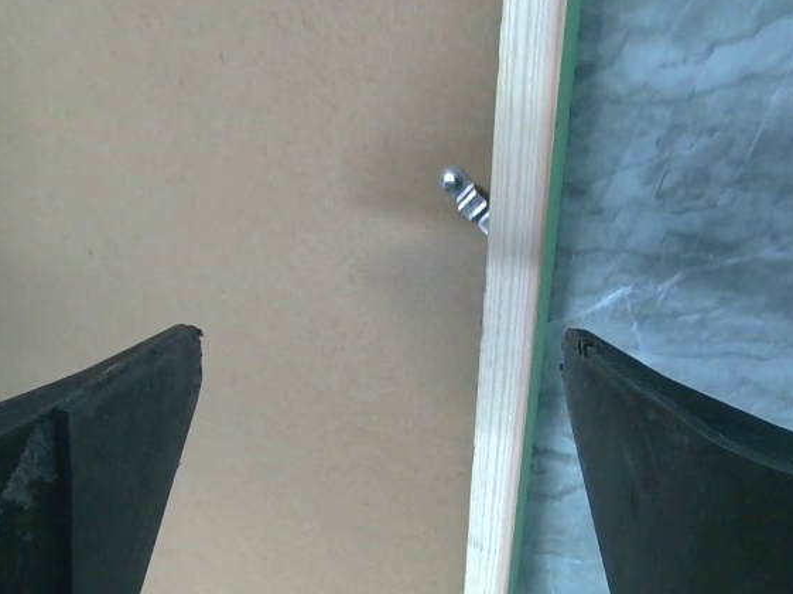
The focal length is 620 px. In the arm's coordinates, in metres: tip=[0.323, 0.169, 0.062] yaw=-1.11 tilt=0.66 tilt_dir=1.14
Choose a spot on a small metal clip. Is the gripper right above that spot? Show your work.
Small metal clip: pixel (468, 195)
Where the gripper would land: (449, 277)
Offset right in the picture ≈ 0.005 m
Offset up in the picture ≈ 0.026 m
Picture right, in the arm's axes = (cos(yaw), sin(yaw)) = (cos(-1.11), sin(-1.11)) = (0.445, -0.896)
Picture up, in the arm's axes = (-sin(yaw), cos(yaw)) = (0.896, 0.445)
Move = offset right × picture right + offset up × picture up = 0.005 × (0.445, -0.896) + 0.026 × (0.896, 0.445) = (0.026, 0.007) m
New position = tip + move = (0.323, 0.169) + (0.026, 0.007) = (0.349, 0.176) m
Length of the move = √(0.026² + 0.007²) = 0.027 m
Lined up (within 0.02 m)? 0.027 ≥ 0.02, so no
